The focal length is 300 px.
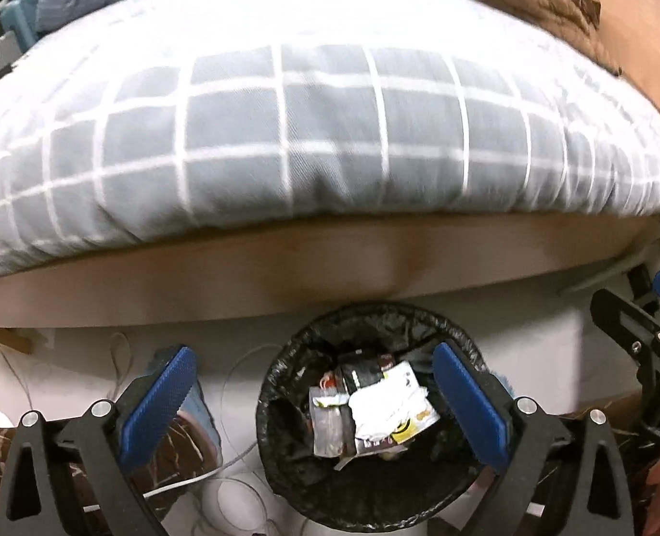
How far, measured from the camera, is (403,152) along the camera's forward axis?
13.4 cm

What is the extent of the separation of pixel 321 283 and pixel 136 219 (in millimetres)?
179

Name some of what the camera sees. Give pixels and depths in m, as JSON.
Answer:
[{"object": "round bin", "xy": [296, 479], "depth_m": 0.273}, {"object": "grey checked duvet", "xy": [305, 133], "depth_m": 0.126}]

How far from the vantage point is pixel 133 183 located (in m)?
0.116

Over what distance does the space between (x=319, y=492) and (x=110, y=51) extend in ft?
1.595

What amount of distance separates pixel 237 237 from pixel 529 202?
20.3 cm

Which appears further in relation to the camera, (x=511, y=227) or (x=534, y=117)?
(x=511, y=227)

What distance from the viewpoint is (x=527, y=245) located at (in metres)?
0.275

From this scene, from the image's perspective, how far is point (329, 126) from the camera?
12.6 centimetres

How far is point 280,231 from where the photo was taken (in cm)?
19.0

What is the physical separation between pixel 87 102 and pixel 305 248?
181 mm

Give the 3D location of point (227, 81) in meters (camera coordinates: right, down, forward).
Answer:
(-0.049, -0.092, 0.118)

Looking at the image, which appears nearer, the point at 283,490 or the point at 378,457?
the point at 283,490

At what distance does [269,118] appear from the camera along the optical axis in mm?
122

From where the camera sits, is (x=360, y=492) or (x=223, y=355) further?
(x=223, y=355)

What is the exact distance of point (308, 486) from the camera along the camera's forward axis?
277 mm

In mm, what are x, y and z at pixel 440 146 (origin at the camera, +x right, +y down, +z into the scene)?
(58, -62, 136)

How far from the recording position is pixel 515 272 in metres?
0.357
